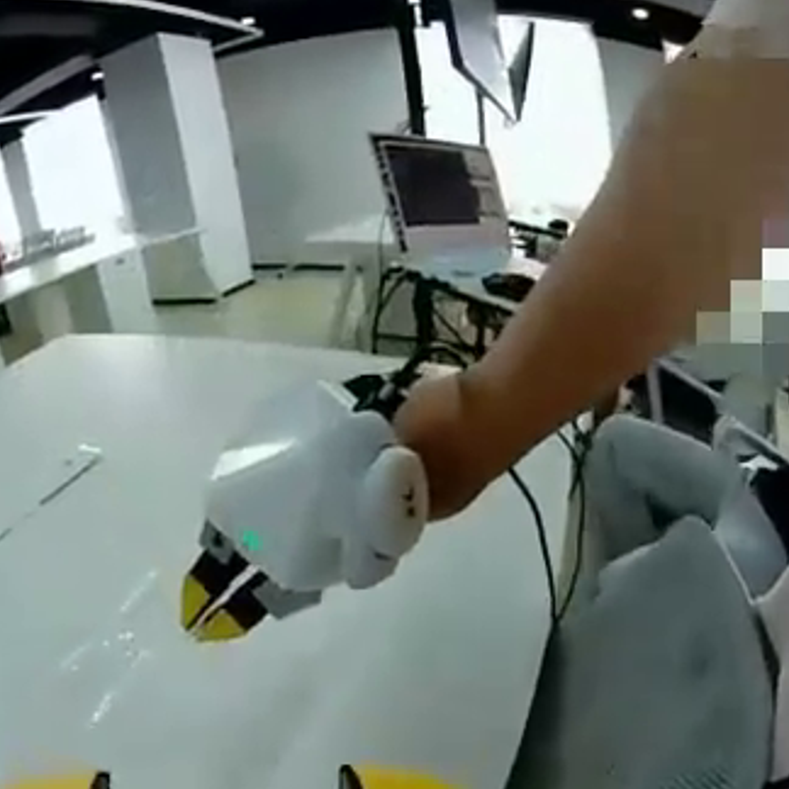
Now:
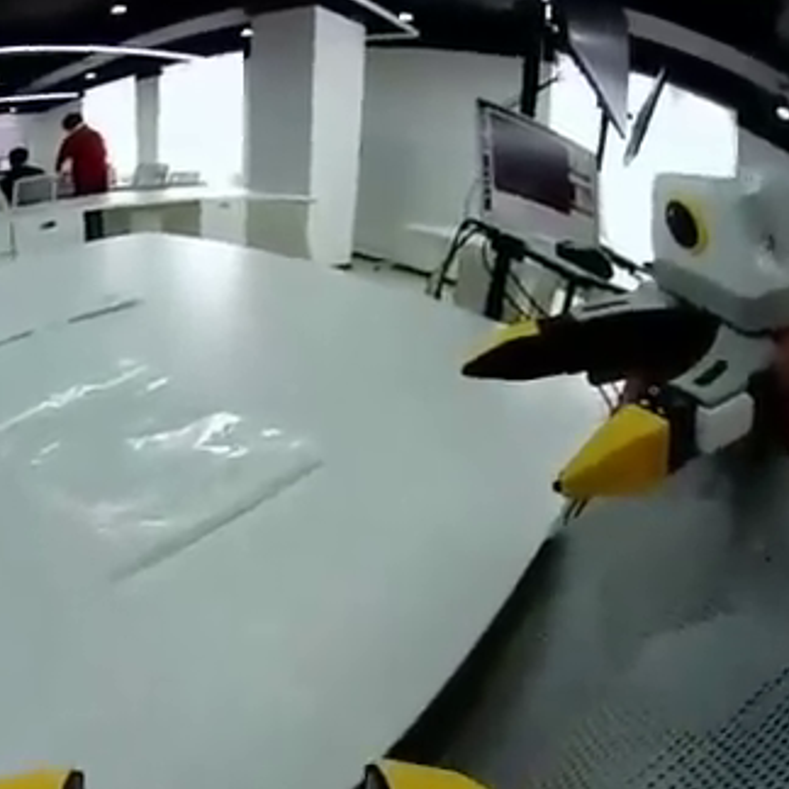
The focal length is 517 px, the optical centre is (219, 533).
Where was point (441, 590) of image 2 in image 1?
[473, 745]
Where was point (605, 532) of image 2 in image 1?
[594, 649]
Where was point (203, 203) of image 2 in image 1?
[99, 265]
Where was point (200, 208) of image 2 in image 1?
[98, 270]
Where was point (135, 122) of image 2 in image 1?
[8, 191]
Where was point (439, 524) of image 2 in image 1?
[457, 676]
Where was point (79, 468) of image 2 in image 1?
[141, 713]
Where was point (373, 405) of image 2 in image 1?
hidden
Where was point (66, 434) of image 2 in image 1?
[110, 673]
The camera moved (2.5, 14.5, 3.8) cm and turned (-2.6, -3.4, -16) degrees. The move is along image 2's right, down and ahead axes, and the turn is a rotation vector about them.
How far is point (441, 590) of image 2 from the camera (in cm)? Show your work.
In image 1: (473, 745)
Lens distortion: too large to triangulate
Estimated depth ≈ 26.1 cm
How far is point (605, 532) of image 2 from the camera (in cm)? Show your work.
In image 1: (594, 649)
Lens distortion: too large to triangulate
Estimated depth ≈ 24.5 cm
